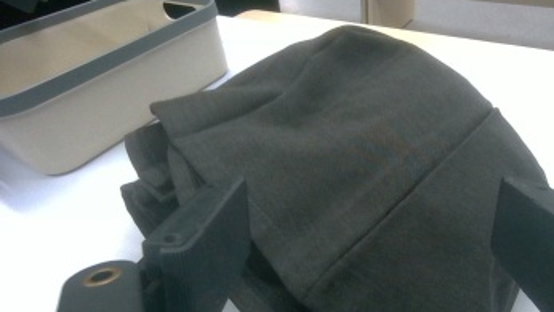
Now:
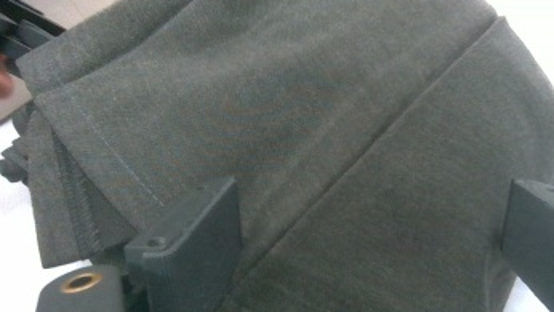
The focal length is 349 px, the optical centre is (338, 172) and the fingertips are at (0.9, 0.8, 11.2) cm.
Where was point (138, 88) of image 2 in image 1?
[250, 142]
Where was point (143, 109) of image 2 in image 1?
[255, 156]
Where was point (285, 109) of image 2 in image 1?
[354, 159]
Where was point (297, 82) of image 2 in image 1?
[361, 144]
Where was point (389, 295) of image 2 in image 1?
[428, 286]
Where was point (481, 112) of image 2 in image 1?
[484, 174]
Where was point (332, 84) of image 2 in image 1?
[386, 146]
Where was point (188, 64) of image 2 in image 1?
[281, 130]
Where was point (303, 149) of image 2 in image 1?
[367, 185]
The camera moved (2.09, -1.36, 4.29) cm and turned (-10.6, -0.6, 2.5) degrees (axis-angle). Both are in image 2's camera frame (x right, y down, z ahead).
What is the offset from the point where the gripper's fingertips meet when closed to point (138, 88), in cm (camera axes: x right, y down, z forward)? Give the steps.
In image 1: (250, 142)
Lens distortion: small
Corrected for the turn = (250, 142) rotated by (10.6, 0.6, -2.5) degrees = (248, 79)
Disparity in x = 248 - 138 = 110 px
Pixels from centre = 248 - 338 = -90 px
Depth = (focal length * move right - pixels from centre * move ahead) / disparity = (349 * 2.09 - (-90) * 4.29) / 110 = (729.41 - (-386.1)) / 110 = 1115.51 / 110 = 10.1 cm
Right of the camera = (x - centre x) * depth / focal length = (138 - 338) * 10.1 / 349 = -5.8 cm
Down from the camera = (y - centre y) * depth / focal length = (88 - 172) * 10.1 / 349 = -2.4 cm
Offset = (right, down, depth) - fingertips = (-5.8, -2.4, 10.1) - (0.9, 0.8, 11.2) = (-6.7, -3.2, -1.1) cm
Between the fingers? no
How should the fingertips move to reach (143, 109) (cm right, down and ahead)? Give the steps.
In image 1: (255, 156)
Lens distortion: small
Corrected for the turn = (255, 156) rotated by (10.6, 0.6, -2.5) degrees = (255, 94)
Disparity in x = 255 - 143 = 112 px
Pixels from centre = 255 - 338 = -83 px
Depth = (focal length * move right - pixels from centre * move ahead) / disparity = (349 * 2.09 - (-83) * 4.29) / 112 = (729.41 - (-356.07)) / 112 = 1085.48 / 112 = 9.7 cm
Right of the camera = (x - centre x) * depth / focal length = (143 - 338) * 9.7 / 349 = -5.4 cm
Down from the camera = (y - centre y) * depth / focal length = (109 - 172) * 9.7 / 349 = -1.8 cm
Offset = (right, down, depth) - fingertips = (-5.4, -1.8, 9.7) - (0.9, 0.8, 11.2) = (-6.3, -2.6, -1.5) cm
Between the fingers? no
